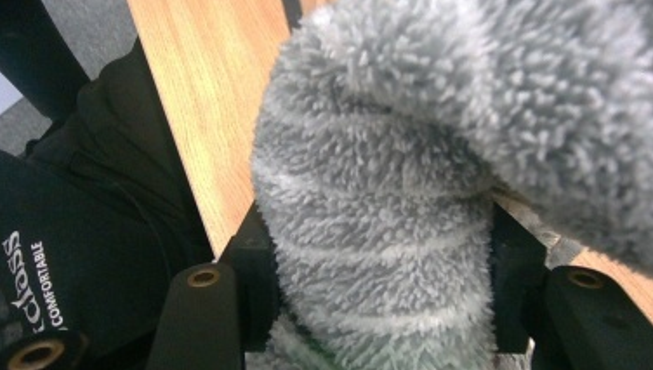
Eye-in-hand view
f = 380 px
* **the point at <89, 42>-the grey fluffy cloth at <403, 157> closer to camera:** grey fluffy cloth at <403, 157>
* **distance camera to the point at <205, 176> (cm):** 18.0
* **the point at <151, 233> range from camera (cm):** 24.9
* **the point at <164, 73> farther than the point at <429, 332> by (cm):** 13.8
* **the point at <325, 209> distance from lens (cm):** 7.0
